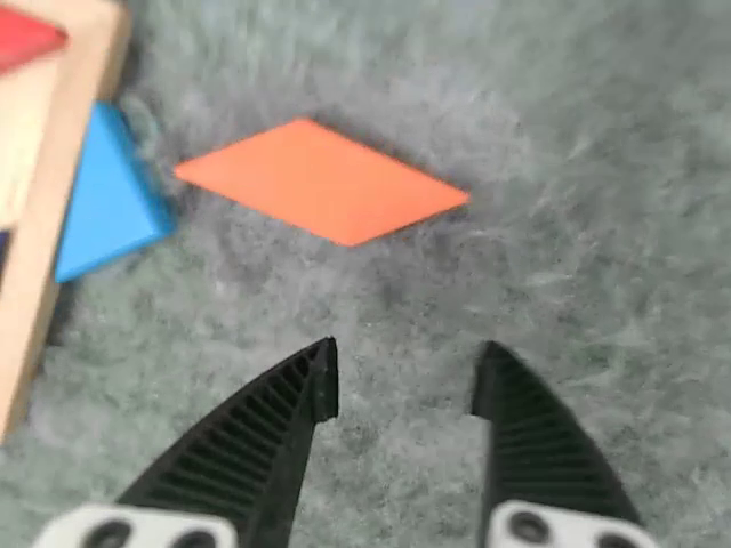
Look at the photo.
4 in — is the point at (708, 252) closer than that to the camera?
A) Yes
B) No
B
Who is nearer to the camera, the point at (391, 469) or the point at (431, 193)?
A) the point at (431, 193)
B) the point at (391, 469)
A
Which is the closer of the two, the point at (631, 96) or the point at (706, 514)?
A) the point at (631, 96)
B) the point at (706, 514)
A
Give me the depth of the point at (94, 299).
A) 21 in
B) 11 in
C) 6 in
C
